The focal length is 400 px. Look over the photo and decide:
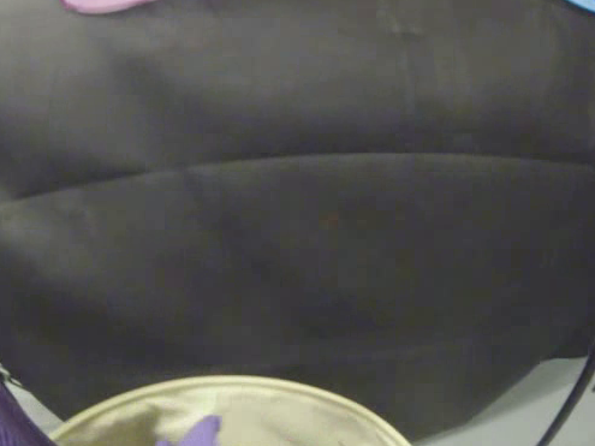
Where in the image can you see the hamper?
(266, 405)

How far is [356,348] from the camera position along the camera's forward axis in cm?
58.5

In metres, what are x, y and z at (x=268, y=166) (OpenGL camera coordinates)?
(-0.034, 0.081, -0.479)

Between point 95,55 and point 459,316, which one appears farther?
point 459,316

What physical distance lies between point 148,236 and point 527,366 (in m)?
0.85

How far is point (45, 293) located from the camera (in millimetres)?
479

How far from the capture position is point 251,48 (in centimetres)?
44.4

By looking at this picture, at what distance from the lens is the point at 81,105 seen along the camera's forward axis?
43.9cm

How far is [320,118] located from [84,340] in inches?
20.07

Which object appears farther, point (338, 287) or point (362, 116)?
point (338, 287)

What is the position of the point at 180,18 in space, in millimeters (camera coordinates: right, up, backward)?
(-134, 317, -427)

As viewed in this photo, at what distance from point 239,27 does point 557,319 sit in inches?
31.64

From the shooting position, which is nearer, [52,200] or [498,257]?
[52,200]

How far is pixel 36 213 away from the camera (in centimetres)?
45.3

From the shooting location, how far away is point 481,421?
920 mm

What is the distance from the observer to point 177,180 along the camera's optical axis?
470 mm

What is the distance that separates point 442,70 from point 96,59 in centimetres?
45.1

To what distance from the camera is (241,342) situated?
547 mm
